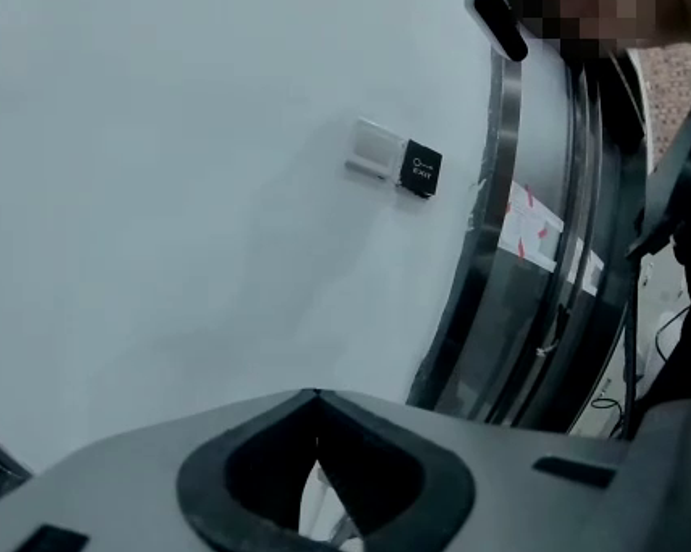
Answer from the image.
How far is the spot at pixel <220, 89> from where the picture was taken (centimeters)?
That's 29.7 centimeters.
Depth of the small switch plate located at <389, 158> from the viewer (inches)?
The small switch plate located at <389, 158> sits about 16.8 inches away.
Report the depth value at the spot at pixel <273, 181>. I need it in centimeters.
That's 36.4 centimeters.
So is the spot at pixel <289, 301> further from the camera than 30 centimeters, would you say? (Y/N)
Y
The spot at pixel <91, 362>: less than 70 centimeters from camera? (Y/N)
Y
